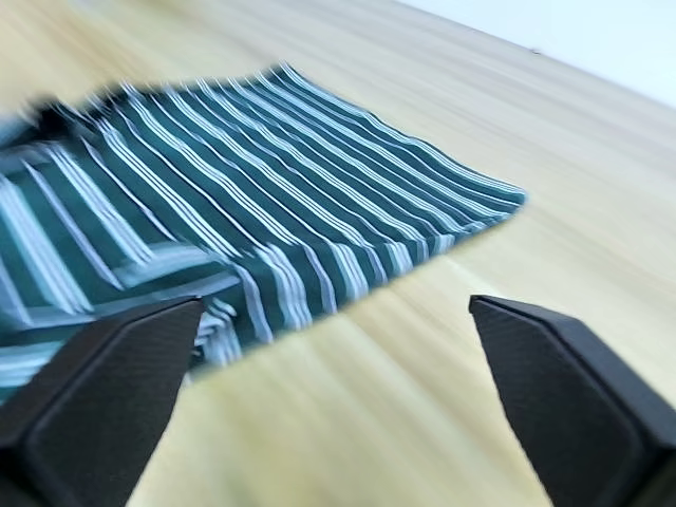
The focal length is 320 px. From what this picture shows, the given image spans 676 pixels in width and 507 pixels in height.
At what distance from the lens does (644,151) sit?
363 mm

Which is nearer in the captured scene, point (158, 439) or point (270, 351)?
point (158, 439)

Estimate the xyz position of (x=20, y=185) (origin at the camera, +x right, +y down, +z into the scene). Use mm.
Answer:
(-192, -53, 191)

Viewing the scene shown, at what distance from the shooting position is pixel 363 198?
23.6 cm

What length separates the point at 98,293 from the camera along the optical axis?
154 mm

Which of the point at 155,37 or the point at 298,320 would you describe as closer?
the point at 298,320

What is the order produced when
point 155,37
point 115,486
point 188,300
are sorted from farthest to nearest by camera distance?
point 155,37, point 188,300, point 115,486

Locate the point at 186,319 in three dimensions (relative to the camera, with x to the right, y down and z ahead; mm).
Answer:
(-42, 13, 88)

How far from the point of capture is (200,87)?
0.316 metres

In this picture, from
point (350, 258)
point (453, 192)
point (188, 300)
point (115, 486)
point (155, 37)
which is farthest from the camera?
point (155, 37)

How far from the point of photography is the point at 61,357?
58mm

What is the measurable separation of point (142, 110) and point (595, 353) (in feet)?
1.090

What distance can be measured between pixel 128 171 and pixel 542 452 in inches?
10.19

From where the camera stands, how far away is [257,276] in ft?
0.538

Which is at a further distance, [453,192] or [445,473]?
[453,192]

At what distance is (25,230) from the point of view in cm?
17.1

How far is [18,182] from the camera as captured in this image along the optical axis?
0.192m

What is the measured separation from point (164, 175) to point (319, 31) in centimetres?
42.8

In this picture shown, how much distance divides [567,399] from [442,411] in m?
0.094

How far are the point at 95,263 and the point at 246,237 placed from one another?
0.076m

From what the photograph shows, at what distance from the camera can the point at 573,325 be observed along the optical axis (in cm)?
6.7

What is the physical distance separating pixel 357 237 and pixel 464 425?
0.119m

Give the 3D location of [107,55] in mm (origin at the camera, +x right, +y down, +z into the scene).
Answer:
(-258, -243, 354)
